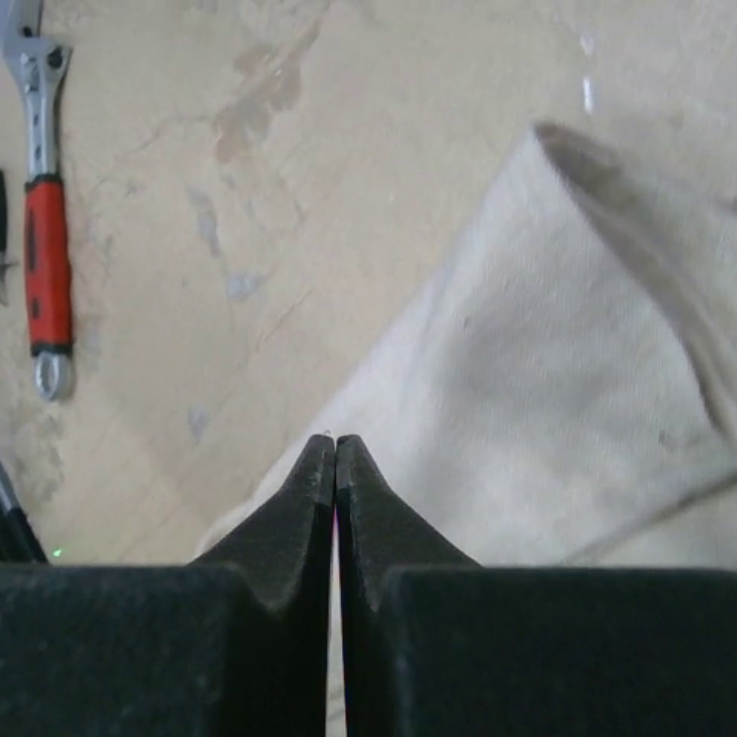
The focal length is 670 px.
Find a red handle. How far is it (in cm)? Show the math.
Position in the image: (46, 267)
Opposite edges: (43, 175), (50, 352)
Size in the image = √((50 - 43)² + (352 - 175)²) = 177 px
Real size ≈ 10.5 cm
Depth = focal length · real size / size in the image = 670 · 10.5 / 177 = 39.7 cm
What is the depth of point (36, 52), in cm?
39.7
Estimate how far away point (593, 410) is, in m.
0.189
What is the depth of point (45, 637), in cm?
3.2
